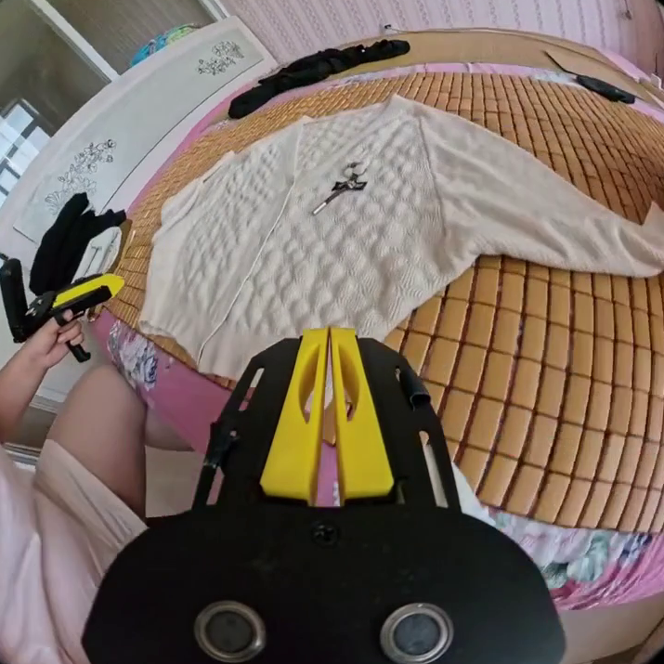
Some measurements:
Operator: What depth would a depth sensor at the camera report for the point at (249, 335)?
A) 167 millimeters
B) 108 millimeters
C) 259 millimeters
Robot: C)
Operator: Depth of the point at (383, 387) from the viewer?
A) 86 millimeters
B) 192 millimeters
C) 128 millimeters
D) 57 millimeters
Robot: A)
Operator: Tell me which of the point at (255, 189) and the point at (283, 314) is more distant from the lens.
A) the point at (283, 314)
B) the point at (255, 189)
Robot: B)
Operator: quick q: the point at (306, 97) farther from cam than the point at (487, 335)?
A) Yes
B) No
Robot: A)
